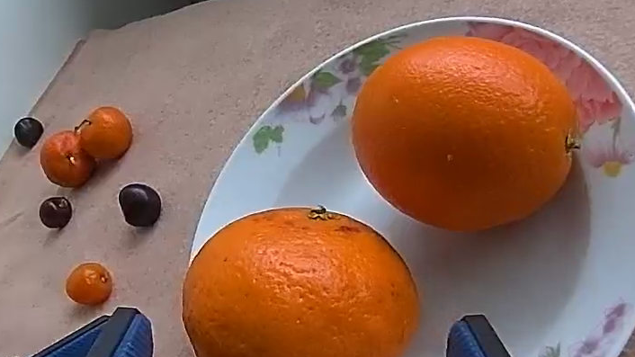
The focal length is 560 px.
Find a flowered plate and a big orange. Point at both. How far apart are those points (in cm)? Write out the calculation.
Flowered plate: at (562, 283), depth: about 15.5 cm
Big orange: at (298, 303), depth: about 14.4 cm
Offset in the image plane: about 8.2 cm
Depth offset = 15.5 - 14.4 = 1.1 cm
Straight-line distance = sqrt(offset in the image plane^2 + depth offset^2) = sqrt(8.2^2 + 1.1^2) = 8.3 cm
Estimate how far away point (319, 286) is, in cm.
14.6
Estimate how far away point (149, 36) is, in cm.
44.6
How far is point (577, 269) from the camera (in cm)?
15.2
